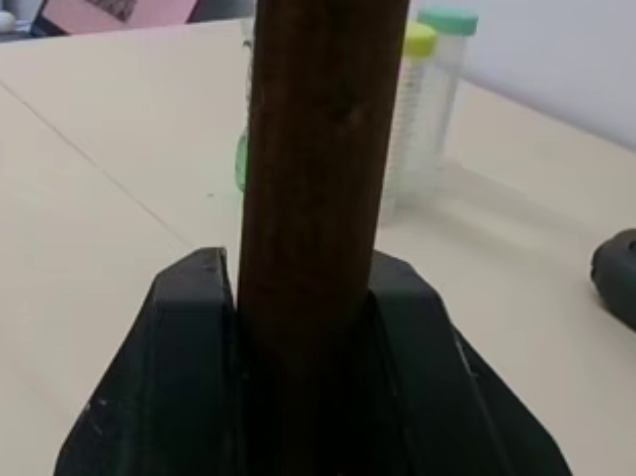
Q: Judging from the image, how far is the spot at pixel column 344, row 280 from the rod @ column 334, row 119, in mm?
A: 15
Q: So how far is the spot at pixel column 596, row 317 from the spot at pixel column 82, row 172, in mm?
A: 292
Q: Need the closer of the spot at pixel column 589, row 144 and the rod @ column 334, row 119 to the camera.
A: rod @ column 334, row 119
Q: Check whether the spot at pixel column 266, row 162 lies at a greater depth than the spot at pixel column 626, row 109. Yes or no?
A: No
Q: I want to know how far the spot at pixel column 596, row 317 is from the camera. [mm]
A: 433
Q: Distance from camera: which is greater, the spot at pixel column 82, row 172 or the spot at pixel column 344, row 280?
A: spot at pixel column 82, row 172
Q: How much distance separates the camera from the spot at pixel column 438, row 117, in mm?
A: 496
